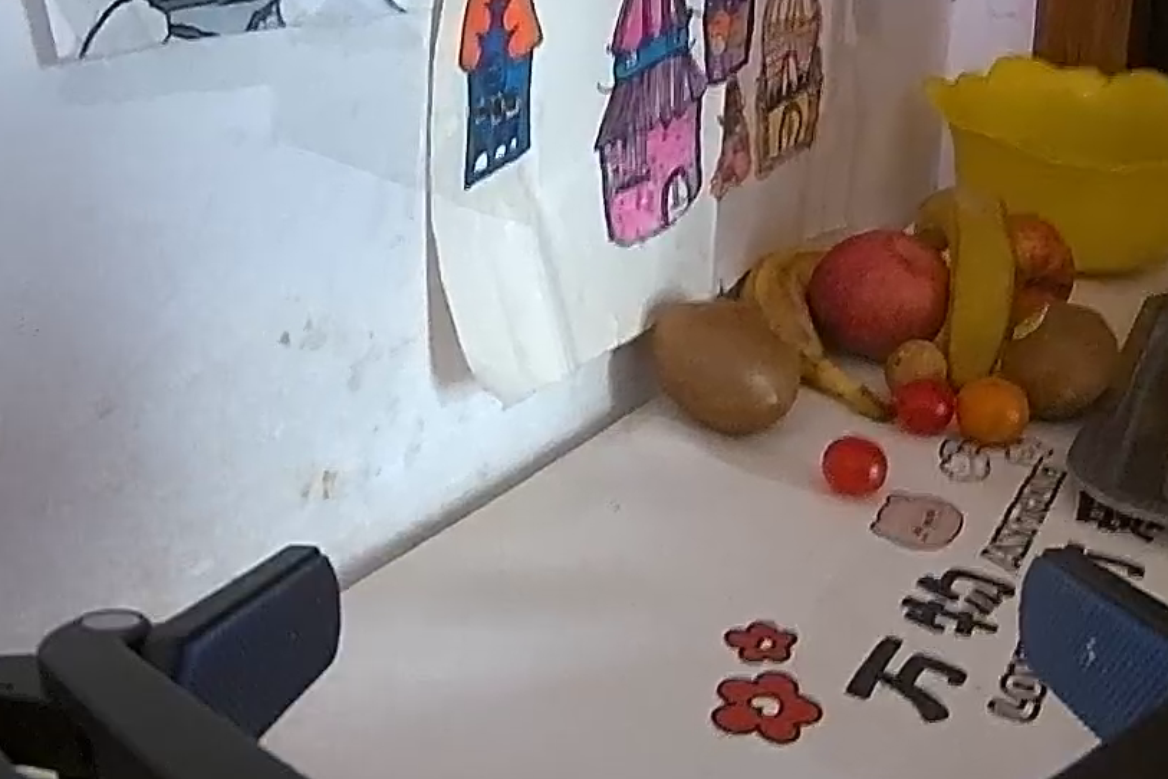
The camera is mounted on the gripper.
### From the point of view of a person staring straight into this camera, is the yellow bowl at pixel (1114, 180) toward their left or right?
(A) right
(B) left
B

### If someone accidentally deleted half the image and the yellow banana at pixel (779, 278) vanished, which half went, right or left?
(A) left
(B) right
B

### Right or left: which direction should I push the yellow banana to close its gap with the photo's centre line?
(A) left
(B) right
A

